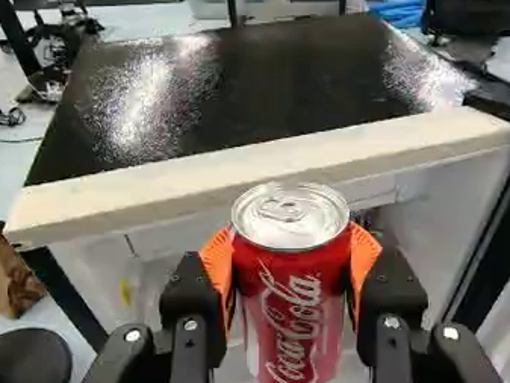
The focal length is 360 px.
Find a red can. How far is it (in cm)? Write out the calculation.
Location: (292, 311)
Edges: (238, 289), (342, 289)
Size in the image = 342 − 238 = 104 px
Real size ≈ 4.4 cm
Distance = focal length × real size ÷ size in the image = 360 × 4.4 ÷ 104 = 15.2 cm
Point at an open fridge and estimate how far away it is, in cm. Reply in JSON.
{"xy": [229, 93], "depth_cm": 39.6}
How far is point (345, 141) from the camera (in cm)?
32.1
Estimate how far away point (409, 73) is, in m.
0.427
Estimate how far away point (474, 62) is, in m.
1.990
